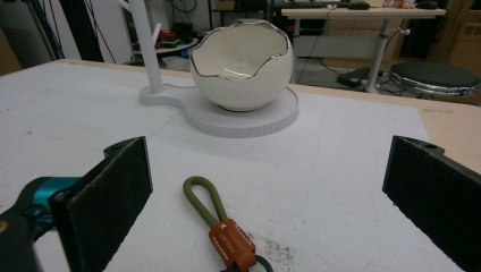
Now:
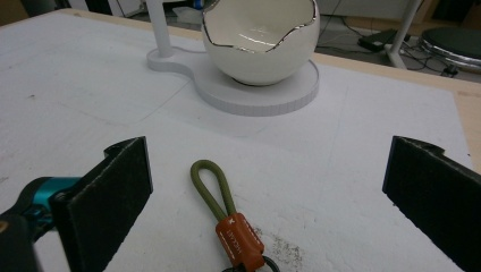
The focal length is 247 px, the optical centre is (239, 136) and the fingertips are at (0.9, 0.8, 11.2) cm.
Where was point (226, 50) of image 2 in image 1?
[212, 80]
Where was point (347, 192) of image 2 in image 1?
[331, 196]
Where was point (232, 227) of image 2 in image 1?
[225, 231]
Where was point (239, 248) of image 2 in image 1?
[232, 248]
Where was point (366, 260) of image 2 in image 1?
[353, 253]
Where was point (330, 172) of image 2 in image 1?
[314, 180]
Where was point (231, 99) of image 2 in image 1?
[219, 123]
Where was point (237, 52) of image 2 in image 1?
[222, 81]
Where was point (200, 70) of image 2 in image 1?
[189, 102]
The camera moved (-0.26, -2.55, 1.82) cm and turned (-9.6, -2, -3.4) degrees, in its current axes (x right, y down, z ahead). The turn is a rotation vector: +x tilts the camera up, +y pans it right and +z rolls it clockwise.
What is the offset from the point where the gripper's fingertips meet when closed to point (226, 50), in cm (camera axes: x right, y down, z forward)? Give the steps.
Same point in image 1: (212, 80)
Lens distortion: small
With the camera's turn undone = (212, 80) rotated by (9.6, 2, 3.4) degrees = (224, 33)
Shift in y = 33 - 50 = -17 px
Pixels from centre = 33 - 136 = -103 px
Depth = (focal length * move down - pixels from centre * move ahead) / shift = (247 * (-2.55) - (-103) * 1.82) / (-17) = (-629.85 - (-187.46)) / (-17) = -442.39 / (-17) = 26.0 cm
Right of the camera = (x - centre x) * depth / focal length = (226 - 239) * 26.0 / 247 = -1.4 cm
Down from the camera = (y - centre y) * depth / focal length = (50 - 136) * 26.0 / 247 = -9.1 cm
Offset = (right, down, depth) - fingertips = (-1.4, -9.1, 26.0) - (0.9, 0.8, 11.2) = (-2.3, -9.9, 14.8) cm
Between the fingers? no
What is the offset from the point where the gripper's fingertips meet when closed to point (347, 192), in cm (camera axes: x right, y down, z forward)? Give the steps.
Same point in image 1: (331, 196)
Lens distortion: small
With the camera's turn undone = (331, 196) rotated by (9.6, 2, 3.4) degrees = (336, 159)
Shift in y = 159 - 192 = -33 px
Pixels from centre = 159 - 136 = 23 px
Depth = (focal length * move down - pixels from centre * move ahead) / shift = (247 * (-2.55) - 23 * 1.82) / (-33) = (-629.85 - 41.86) / (-33) = -671.71 / (-33) = 20.4 cm
Right of the camera = (x - centre x) * depth / focal length = (347 - 239) * 20.4 / 247 = 8.9 cm
Down from the camera = (y - centre y) * depth / focal length = (192 - 136) * 20.4 / 247 = 4.6 cm
Offset = (right, down, depth) - fingertips = (8.9, 4.6, 20.4) - (0.9, 0.8, 11.2) = (8.0, 3.8, 9.2) cm
Between the fingers? no
